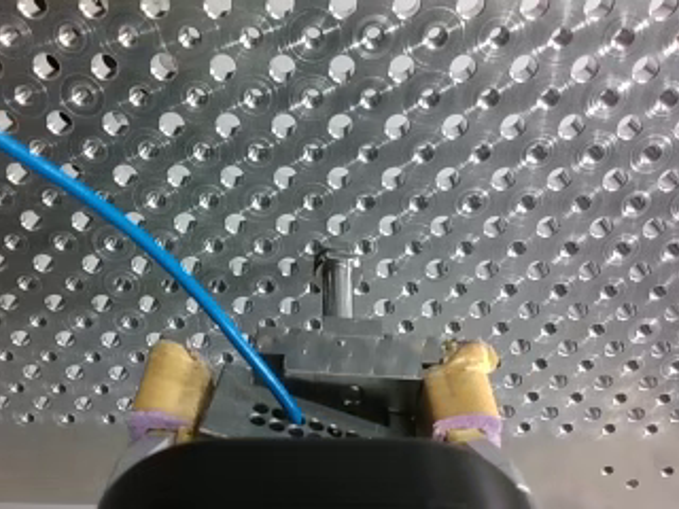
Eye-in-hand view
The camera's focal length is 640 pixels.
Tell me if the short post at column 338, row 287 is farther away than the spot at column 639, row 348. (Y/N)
N

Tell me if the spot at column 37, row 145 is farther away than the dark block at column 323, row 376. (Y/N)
Y

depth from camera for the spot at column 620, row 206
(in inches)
9.9in

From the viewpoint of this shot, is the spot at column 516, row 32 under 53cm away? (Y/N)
Y

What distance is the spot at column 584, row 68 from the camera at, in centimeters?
22.3cm

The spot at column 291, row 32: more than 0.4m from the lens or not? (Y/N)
N

